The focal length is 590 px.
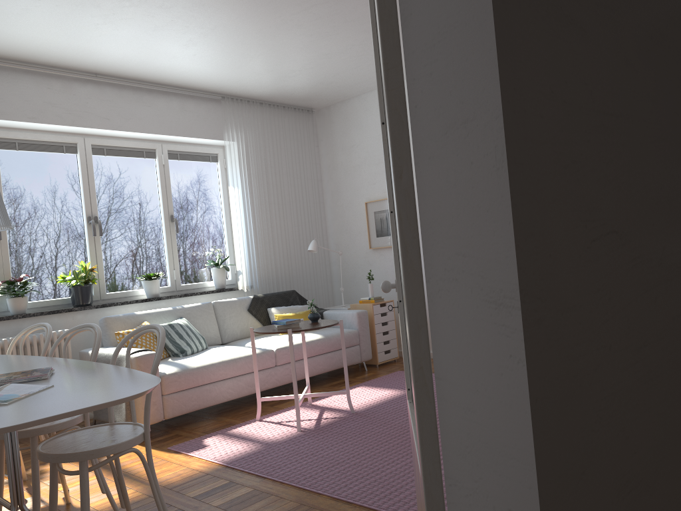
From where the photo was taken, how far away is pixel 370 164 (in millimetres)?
6524

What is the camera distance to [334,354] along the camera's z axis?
17.8ft

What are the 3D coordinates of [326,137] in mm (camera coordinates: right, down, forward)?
(-169, -1514, 6956)

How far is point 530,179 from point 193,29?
14.2 feet

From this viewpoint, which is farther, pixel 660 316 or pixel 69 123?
pixel 69 123

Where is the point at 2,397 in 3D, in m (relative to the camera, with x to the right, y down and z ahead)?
(-1.09, 0.42, 1.90)

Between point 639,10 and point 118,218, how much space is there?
5250 millimetres

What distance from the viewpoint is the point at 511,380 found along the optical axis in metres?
0.54

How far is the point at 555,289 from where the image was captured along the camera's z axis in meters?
0.58

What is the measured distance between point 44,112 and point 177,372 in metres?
2.42

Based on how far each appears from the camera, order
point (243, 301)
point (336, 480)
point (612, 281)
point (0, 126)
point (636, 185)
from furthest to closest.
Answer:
point (243, 301) > point (0, 126) > point (336, 480) > point (636, 185) > point (612, 281)

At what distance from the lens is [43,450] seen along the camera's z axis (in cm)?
222

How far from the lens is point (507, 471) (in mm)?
546

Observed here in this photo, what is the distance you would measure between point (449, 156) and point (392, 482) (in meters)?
2.59

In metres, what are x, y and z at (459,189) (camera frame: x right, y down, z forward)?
(0.11, -0.07, 0.56)

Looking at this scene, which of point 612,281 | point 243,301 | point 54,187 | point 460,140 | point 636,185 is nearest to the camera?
point 460,140

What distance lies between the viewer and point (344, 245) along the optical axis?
6.89m

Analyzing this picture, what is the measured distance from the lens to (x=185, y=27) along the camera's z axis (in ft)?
14.1

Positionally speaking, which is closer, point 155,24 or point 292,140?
point 155,24

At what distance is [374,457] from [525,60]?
2.97m

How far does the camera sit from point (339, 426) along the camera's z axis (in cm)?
394

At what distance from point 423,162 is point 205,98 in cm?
576

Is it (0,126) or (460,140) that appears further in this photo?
(0,126)
